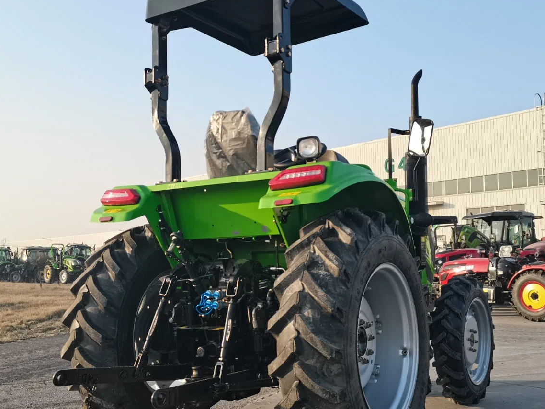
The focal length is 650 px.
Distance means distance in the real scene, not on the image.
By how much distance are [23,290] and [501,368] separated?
17.8m

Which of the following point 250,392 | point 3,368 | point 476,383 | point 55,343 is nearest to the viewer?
point 250,392

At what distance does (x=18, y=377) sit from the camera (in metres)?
7.17

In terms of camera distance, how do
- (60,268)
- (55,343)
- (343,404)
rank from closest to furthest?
(343,404) < (55,343) < (60,268)

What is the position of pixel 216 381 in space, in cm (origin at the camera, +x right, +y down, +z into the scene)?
(-30, 94, 343)

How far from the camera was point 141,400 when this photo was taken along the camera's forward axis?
4065 mm

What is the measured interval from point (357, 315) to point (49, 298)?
15465 mm

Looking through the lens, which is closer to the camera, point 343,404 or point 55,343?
point 343,404

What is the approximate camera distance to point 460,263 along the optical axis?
52.6ft

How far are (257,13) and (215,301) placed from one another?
213 centimetres

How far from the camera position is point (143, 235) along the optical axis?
14.2 ft

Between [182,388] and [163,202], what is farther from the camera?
[163,202]

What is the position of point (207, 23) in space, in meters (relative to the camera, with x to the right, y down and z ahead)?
(-0.48, -1.32, 4.77)

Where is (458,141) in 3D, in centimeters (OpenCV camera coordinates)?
(935, -320, 3354)

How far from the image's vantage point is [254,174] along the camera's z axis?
3.73m

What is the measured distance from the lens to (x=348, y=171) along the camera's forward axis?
3.69m

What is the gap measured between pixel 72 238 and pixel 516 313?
5501 centimetres

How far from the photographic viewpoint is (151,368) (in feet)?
11.9

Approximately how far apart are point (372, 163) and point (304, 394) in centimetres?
3385

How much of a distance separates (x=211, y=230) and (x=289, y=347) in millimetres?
1171

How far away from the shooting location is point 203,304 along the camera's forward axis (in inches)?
159

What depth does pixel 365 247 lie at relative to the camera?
11.6 ft

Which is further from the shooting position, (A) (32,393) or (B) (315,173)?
(A) (32,393)
